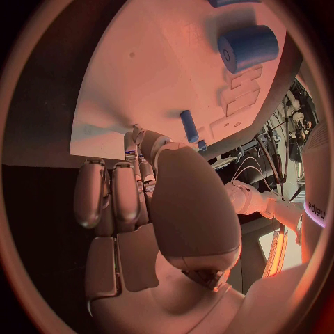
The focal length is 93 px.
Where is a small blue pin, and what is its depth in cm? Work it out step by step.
Position in the image: (189, 127)
Edges: (184, 111), (194, 142)
Size in pixels = √((194 - 184)² + (142 - 111)²) = 33 px
True size ≈ 4.1 cm
Depth = focal length · true size / size in pixels = 93 · 4.1 / 33 = 11.6 cm
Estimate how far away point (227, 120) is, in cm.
18.1
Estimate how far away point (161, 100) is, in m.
0.110
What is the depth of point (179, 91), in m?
0.103
